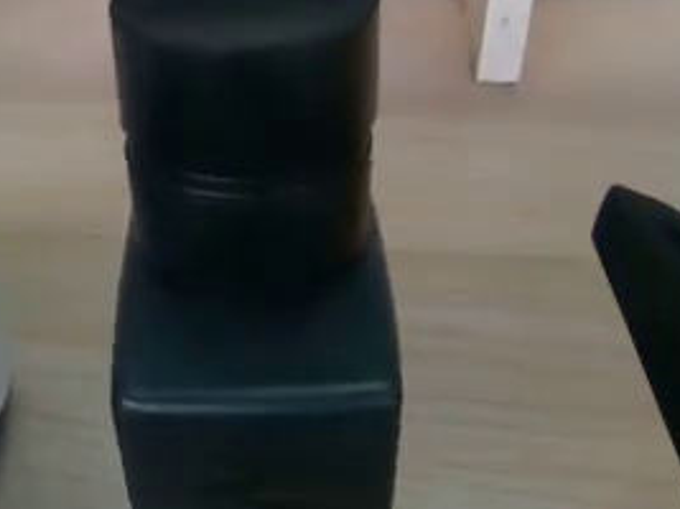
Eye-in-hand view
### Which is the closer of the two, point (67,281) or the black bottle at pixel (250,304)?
The black bottle at pixel (250,304).

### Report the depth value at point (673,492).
213 millimetres.

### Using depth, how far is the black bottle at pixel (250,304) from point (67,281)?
182 millimetres.

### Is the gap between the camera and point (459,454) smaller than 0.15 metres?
Nope.

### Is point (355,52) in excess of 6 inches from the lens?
Nope.

